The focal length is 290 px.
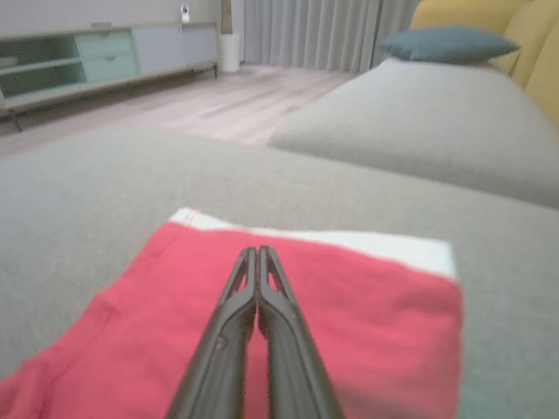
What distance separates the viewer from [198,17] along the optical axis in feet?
9.861

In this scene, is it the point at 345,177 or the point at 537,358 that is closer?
the point at 537,358

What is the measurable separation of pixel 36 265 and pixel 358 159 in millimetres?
476

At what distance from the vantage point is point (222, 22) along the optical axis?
317.3 cm

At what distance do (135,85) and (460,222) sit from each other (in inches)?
119.27

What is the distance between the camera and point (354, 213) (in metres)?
0.251

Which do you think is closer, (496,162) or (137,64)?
(496,162)

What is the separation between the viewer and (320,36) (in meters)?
3.465

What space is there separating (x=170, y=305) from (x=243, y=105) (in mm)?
2139

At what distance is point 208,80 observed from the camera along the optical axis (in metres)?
2.988

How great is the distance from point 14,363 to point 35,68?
2.162 metres

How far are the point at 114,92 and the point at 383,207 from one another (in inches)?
111.64

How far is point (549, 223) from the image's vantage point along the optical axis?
0.258m

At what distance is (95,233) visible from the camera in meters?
0.220

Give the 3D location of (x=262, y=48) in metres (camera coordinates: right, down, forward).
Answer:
(-0.226, -2.060, 3.806)

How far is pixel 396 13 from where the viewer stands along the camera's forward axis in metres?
3.097

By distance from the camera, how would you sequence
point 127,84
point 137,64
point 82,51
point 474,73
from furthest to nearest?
point 127,84 > point 137,64 > point 82,51 > point 474,73

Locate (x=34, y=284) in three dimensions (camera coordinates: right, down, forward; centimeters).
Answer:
(-16.7, 5.1, 17.6)

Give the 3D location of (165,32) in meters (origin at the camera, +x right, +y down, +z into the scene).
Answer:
(-0.916, -1.417, 2.313)

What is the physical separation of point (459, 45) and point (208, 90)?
6.158ft

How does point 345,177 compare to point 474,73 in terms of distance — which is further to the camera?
point 474,73

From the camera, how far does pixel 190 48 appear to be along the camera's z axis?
8.534ft

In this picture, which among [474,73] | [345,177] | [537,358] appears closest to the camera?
[537,358]
